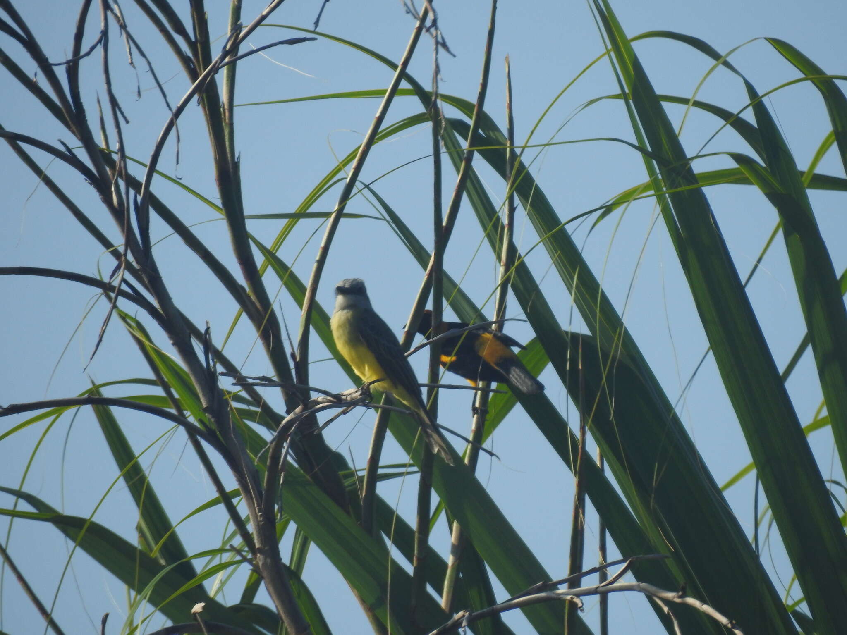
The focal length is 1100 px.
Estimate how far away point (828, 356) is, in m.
0.603
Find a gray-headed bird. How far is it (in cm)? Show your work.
Location: (379, 356)
Edges: (336, 286), (451, 464)
Size in pixels = √((451 − 336)² + (464 − 286)²) = 212 px
True size ≈ 20.2 cm
Distance from the camera = focal length × true size ÷ size in pixels = 1100 × 20.2 ÷ 212 = 104.8 cm
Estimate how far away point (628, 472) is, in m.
0.613
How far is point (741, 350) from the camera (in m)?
0.606
